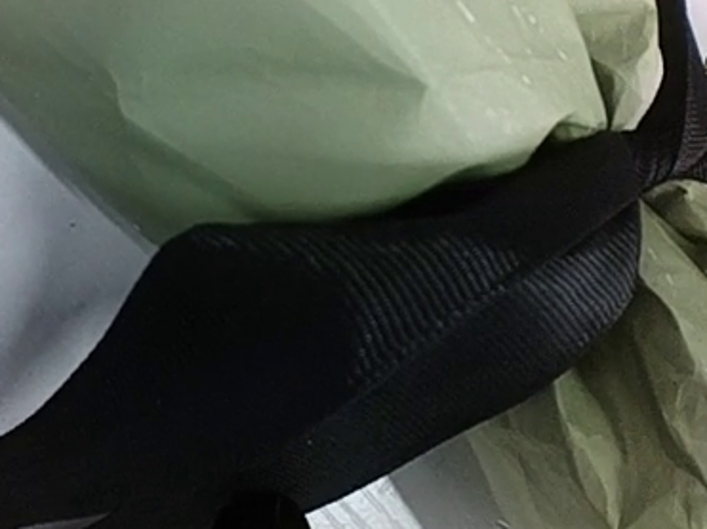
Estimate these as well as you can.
**Question:** Could you estimate how far the spot at (44, 80) is from the camera, in centimeters? Format: JSON
**Answer:** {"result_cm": 7.3}

**Question:** What is the depth value of the spot at (345, 164), in centimeters? Format: JSON
**Answer:** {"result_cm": 6.9}

**Question:** Find the broad ribbon and give the pixel. Format: JSON
**Answer:** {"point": [439, 305]}

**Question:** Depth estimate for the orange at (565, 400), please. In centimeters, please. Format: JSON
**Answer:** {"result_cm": null}

